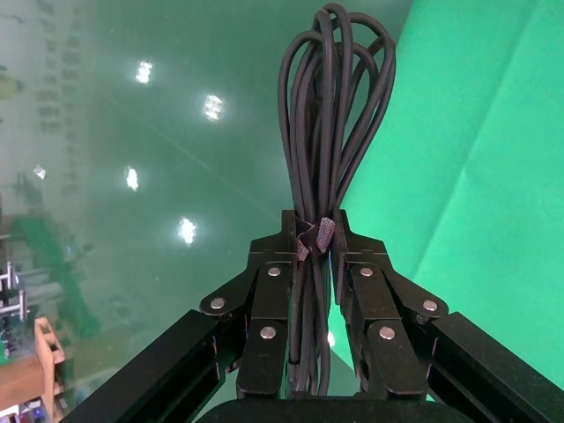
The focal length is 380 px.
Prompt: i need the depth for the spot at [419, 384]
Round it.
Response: 8 cm or so.

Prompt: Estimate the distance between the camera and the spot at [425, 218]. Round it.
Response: It's 40 cm away.

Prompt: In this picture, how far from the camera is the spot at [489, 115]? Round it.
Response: That's 34 cm.

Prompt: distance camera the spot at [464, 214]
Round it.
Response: 37 cm from the camera.

